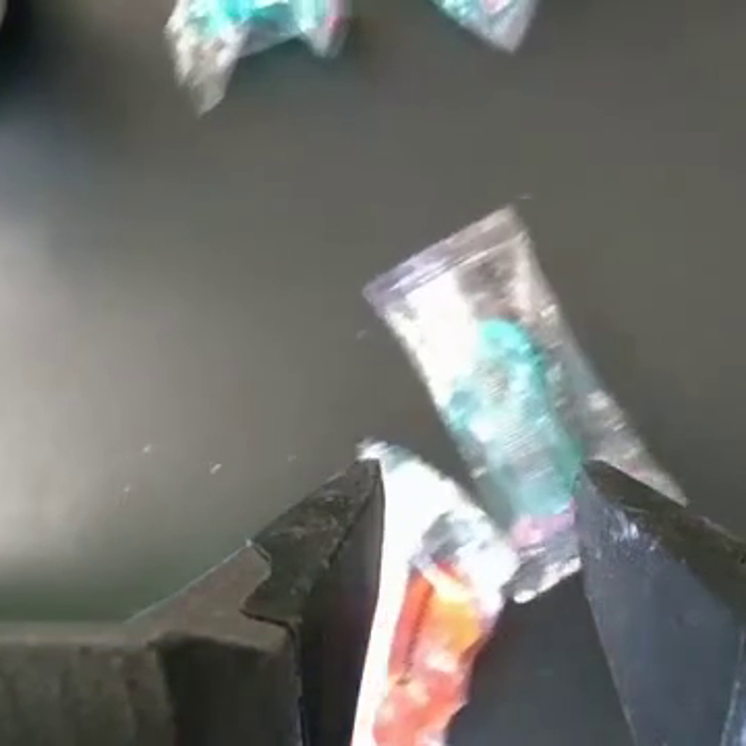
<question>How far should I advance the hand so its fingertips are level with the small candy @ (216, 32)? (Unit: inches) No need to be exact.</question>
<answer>5</answer>
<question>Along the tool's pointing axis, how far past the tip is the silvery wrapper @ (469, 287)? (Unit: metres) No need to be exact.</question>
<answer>0.06</answer>
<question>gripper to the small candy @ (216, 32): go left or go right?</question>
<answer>left</answer>
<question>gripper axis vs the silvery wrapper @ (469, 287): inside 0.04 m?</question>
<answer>yes</answer>
